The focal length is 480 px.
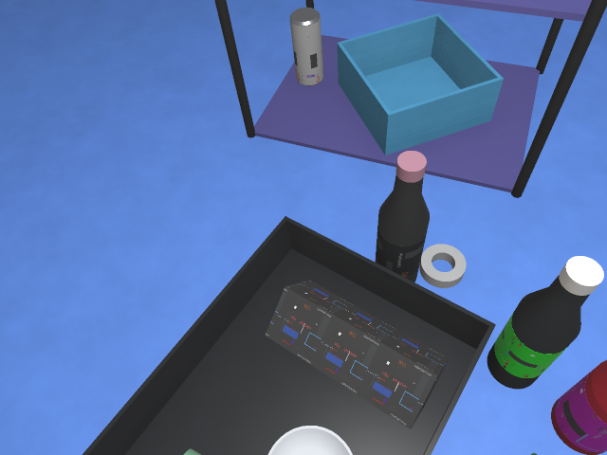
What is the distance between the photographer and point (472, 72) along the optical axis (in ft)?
2.724

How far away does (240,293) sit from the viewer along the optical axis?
2.114 feet

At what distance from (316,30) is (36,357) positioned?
672mm

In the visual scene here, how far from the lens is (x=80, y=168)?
86.4 cm

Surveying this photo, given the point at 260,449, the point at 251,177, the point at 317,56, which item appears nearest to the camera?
the point at 260,449

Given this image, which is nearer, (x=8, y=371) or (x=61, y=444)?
(x=61, y=444)

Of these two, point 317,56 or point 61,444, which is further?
point 317,56

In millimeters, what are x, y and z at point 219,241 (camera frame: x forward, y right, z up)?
(746, -130, -21)

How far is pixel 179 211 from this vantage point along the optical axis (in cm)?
78.7

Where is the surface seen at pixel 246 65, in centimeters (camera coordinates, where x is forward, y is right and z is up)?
(99.8, -11.8, 33.4)

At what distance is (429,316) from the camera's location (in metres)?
0.622

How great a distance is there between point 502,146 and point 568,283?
0.438 meters

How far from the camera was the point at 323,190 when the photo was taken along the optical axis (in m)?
0.788

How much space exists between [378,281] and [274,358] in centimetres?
16.9

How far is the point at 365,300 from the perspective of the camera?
0.664 metres

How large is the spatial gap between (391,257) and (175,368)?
297 mm

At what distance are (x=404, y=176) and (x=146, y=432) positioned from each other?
0.430m

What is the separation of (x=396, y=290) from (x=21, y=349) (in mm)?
519

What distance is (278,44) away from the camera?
1.033 metres

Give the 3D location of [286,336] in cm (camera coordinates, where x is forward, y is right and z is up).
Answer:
(57.8, -2.0, -13.0)

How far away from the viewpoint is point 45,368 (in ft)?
2.128

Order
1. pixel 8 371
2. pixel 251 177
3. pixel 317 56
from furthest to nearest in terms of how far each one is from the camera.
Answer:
pixel 317 56
pixel 251 177
pixel 8 371
